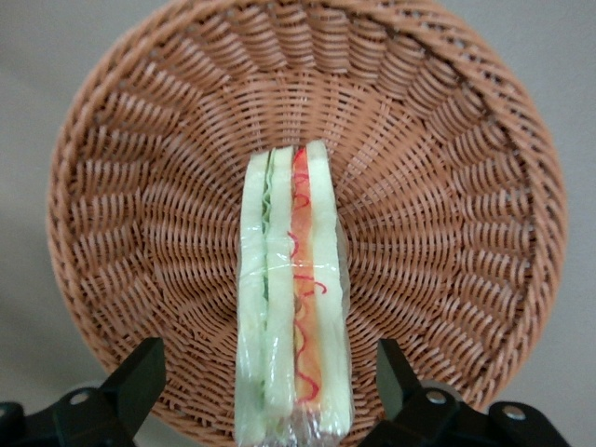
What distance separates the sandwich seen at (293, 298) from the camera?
6.4in
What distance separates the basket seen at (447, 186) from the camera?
9.0in
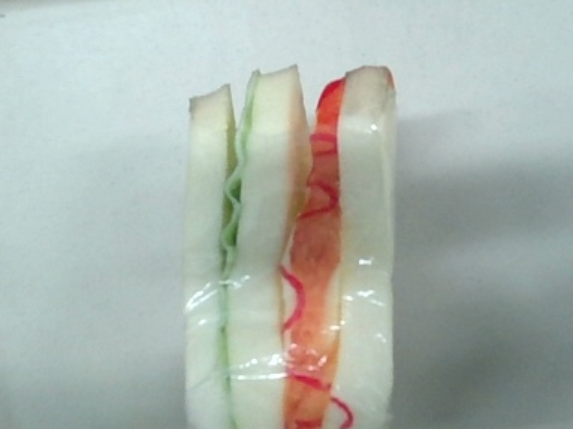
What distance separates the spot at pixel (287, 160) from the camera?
4.6in
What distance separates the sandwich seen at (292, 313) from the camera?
4.4in
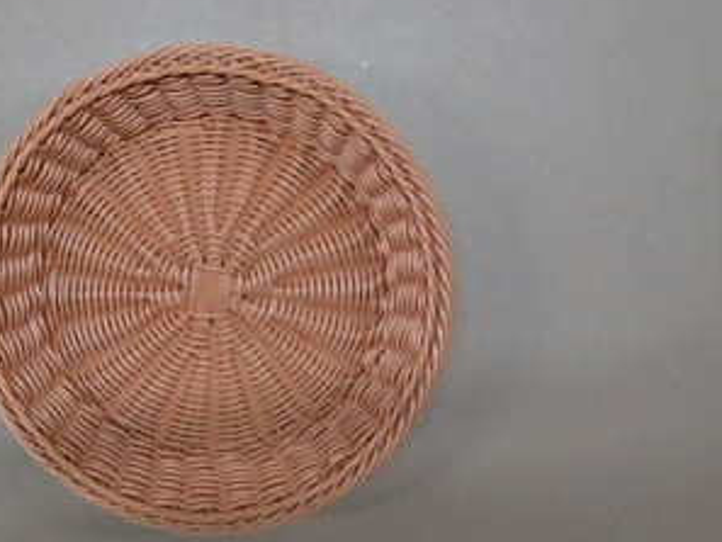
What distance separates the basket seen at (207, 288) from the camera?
23.8in
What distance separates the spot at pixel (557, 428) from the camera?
25.3in
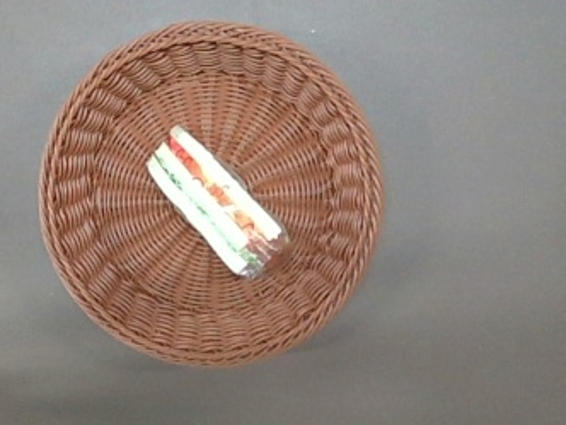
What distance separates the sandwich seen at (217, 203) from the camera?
20.6in
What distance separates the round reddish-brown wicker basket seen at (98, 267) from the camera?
23.2in
